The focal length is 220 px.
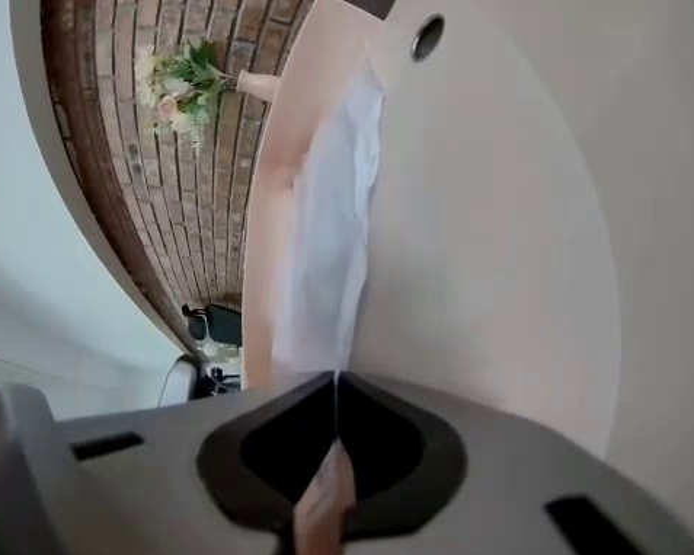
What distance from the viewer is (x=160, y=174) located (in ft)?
1.74

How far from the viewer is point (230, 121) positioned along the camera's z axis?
18.21 inches

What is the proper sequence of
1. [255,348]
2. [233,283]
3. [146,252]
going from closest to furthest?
[255,348] < [146,252] < [233,283]

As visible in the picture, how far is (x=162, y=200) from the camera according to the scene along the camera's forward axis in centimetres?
61.5

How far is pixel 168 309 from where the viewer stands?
1371 mm

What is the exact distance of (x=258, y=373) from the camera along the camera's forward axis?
23.1cm

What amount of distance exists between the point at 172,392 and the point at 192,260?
1011mm

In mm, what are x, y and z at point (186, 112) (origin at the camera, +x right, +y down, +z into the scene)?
(-266, -270, 260)

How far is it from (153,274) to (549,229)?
1446mm

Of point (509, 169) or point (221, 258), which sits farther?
point (221, 258)

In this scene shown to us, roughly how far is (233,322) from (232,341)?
298 mm

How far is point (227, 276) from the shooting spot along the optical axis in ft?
3.72

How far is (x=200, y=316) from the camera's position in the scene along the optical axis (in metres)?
1.23

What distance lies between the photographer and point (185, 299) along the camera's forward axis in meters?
1.28

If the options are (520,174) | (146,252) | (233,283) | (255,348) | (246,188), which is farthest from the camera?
(233,283)

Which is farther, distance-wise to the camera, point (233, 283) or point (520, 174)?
point (233, 283)

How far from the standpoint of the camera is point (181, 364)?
6.47 inches

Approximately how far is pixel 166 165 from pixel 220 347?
1.67 m

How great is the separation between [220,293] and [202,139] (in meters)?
1.03

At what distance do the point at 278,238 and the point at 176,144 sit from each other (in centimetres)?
57.0

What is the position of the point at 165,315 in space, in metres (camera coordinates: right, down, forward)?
(-1.446, 0.316, 1.453)

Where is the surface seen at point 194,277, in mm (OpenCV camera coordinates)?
(-848, 7, 1080)
